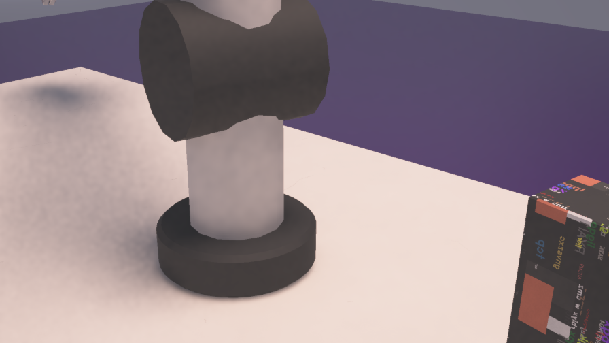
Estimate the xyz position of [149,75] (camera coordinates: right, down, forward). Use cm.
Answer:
(-11.0, -6.8, 48.4)

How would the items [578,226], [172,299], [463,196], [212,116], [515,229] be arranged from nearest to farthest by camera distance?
1. [578,226]
2. [212,116]
3. [172,299]
4. [515,229]
5. [463,196]

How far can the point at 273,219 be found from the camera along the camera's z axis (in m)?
0.508

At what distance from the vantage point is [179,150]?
29.95 inches

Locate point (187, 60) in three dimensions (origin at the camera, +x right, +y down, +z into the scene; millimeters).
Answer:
(-72, -68, 421)

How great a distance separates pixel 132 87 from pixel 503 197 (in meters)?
0.574

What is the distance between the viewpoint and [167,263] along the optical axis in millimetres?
502

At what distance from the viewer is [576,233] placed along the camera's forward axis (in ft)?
0.881

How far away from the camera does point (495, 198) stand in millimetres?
652

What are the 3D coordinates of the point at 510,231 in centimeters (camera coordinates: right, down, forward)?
(17.8, 5.2, 59.0)

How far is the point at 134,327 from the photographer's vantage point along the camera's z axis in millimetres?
457

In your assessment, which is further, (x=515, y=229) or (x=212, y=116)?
(x=515, y=229)

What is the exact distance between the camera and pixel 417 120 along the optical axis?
2.778m

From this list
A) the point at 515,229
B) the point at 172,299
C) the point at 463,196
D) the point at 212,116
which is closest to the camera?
the point at 212,116

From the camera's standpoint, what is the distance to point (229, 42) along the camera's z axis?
43.2cm

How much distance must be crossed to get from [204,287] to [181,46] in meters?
0.172

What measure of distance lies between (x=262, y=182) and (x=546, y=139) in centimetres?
230.6

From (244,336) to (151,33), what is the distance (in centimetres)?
21.3

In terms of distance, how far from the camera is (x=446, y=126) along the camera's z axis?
2.719 m

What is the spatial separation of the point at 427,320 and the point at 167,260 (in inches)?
7.55

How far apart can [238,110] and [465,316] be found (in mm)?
211
